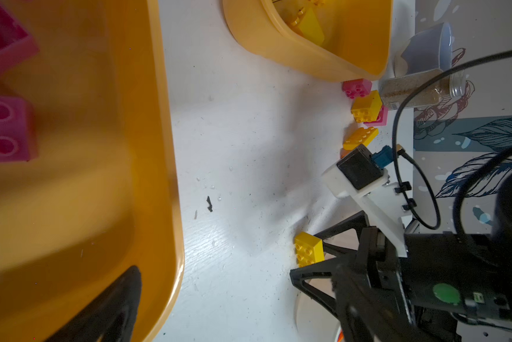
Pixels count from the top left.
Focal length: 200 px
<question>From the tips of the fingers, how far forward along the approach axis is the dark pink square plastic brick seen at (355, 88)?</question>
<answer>About 26.9 cm, forward only.</answer>
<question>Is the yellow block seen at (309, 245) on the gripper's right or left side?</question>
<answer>Looks like right.</answer>
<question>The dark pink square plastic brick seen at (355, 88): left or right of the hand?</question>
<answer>Right, no doubt.</answer>
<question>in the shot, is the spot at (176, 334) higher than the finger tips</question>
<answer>No.</answer>
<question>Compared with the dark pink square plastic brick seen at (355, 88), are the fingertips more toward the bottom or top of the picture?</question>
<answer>The fingertips are nearer the bottom of the picture than the dark pink square plastic brick seen at (355, 88).</answer>
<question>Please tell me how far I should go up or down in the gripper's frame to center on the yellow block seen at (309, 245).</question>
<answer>You'd move 12.6 cm down.</answer>
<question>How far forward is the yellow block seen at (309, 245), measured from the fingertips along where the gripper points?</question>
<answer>Something like 12.8 cm.</answer>
